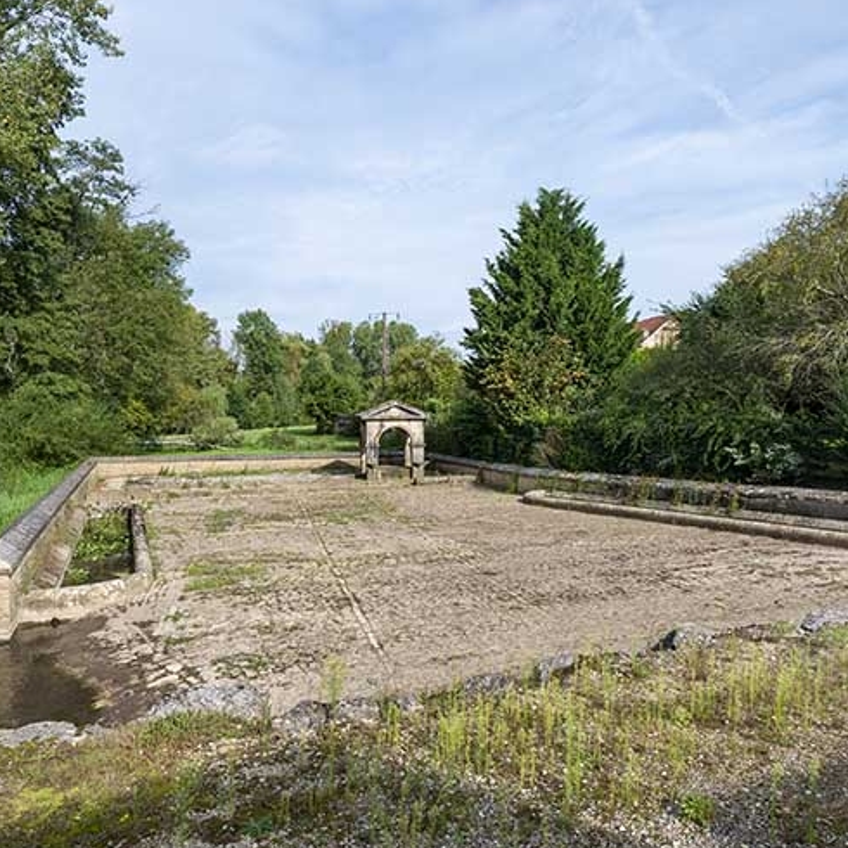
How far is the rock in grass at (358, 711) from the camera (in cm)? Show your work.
Endpoints: (330, 709), (380, 712)
Physical size ~ 25.1 cm
Size in pixels = sqrt((380 - 330)**2 + (712 - 709)**2) = 50 px
Focal length ~ 670 px
Depth = focal length * physical size / size in pixels = 670 * 25.1 / 50 = 336.3 cm
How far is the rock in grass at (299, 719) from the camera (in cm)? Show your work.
Endpoints: (276, 719), (328, 719)
Physical size ~ 25.2 cm
Size in pixels = 328 - 276 = 52 px
Depth = focal length * physical size / size in pixels = 670 * 25.2 / 52 = 324.7 cm
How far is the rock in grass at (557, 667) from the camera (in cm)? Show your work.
Endpoints: (534, 675), (580, 657)
Physical size ~ 29.9 cm
Size in pixels = sqrt((580 - 534)**2 + (675 - 657)**2) = 49 px
Depth = focal length * physical size / size in pixels = 670 * 29.9 / 49 = 408.8 cm
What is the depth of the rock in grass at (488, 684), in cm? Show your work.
Endpoints: (464, 688), (514, 679)
Physical size ~ 28.6 cm
Size in pixels = sqrt((514 - 464)**2 + (688 - 679)**2) = 51 px
Depth = focal length * physical size / size in pixels = 670 * 28.6 / 51 = 375.7 cm
